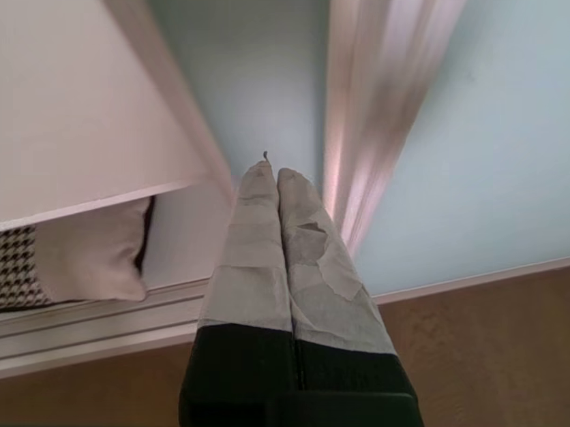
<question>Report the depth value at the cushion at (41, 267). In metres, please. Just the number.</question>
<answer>0.714</answer>
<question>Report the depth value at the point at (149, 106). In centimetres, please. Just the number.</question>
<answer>39.8</answer>
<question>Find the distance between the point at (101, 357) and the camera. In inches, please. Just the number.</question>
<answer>34.8</answer>
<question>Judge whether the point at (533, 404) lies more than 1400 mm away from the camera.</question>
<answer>No</answer>
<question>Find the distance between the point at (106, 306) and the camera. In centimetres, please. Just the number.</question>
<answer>84.3</answer>
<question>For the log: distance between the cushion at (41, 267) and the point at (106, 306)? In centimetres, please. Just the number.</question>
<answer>17.1</answer>
